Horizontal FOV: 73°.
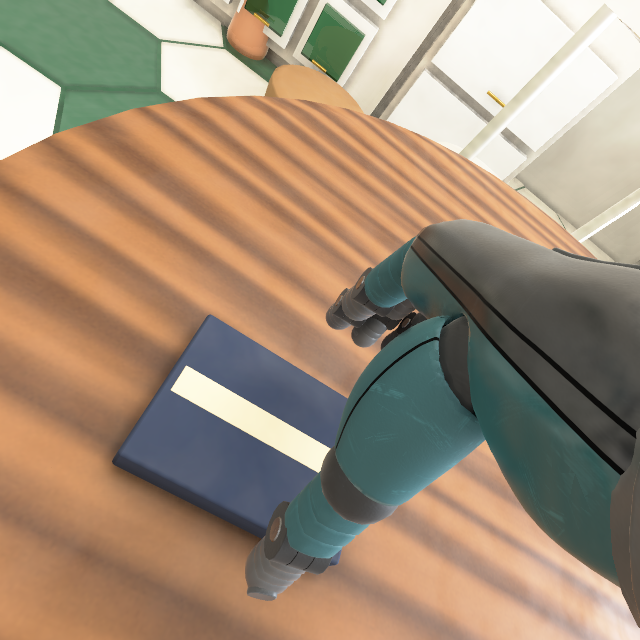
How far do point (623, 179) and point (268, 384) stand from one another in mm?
3340

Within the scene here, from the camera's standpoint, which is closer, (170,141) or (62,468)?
(62,468)

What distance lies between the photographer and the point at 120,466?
198 millimetres

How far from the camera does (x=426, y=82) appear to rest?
177.9 centimetres

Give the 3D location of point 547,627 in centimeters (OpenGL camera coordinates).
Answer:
(15.0, -20.2, -28.1)

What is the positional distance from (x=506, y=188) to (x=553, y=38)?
1369 millimetres

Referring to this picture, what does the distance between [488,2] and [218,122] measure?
168.1 cm

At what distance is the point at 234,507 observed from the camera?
0.657ft

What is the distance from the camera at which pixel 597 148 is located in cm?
267.6

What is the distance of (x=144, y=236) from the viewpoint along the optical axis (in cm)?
27.0

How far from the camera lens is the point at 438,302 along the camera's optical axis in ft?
0.341

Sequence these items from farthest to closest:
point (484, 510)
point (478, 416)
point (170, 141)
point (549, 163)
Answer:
point (549, 163)
point (170, 141)
point (484, 510)
point (478, 416)

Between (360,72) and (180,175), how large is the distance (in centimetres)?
184.3

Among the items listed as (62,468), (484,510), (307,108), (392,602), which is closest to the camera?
(62,468)

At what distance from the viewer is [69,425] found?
7.80 inches

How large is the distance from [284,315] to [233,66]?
1.874m

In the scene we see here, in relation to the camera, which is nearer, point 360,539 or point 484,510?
point 360,539

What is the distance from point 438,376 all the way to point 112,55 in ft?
5.875

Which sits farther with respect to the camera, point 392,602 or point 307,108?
point 307,108

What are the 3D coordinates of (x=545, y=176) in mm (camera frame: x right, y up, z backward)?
(1517, 966, -2880)

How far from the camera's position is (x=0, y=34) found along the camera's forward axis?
1.246m

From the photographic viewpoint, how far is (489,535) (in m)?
0.294

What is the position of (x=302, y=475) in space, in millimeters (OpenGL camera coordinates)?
(-9, -82, -226)
